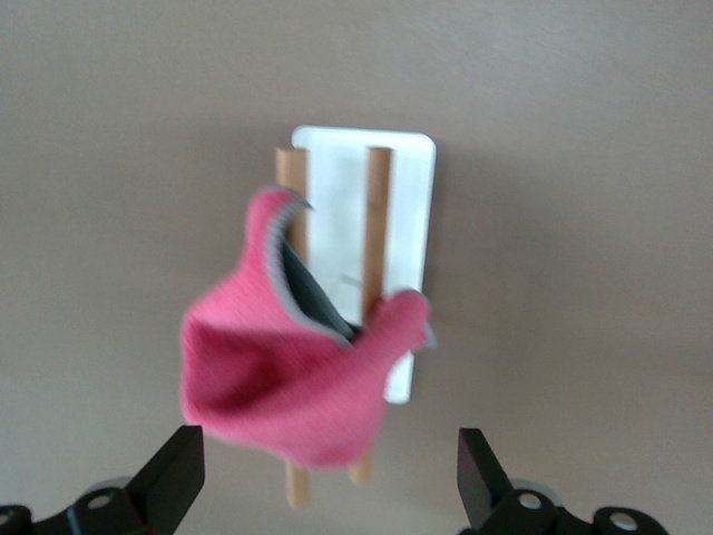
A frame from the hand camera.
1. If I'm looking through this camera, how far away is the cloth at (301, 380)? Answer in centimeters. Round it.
~21 centimeters
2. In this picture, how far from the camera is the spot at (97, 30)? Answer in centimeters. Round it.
~32 centimeters
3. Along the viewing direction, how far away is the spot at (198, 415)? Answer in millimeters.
~199 millimeters
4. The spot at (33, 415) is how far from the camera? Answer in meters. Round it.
~0.50 meters
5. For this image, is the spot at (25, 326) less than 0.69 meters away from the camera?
yep
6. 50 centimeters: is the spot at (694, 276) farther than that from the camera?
nope
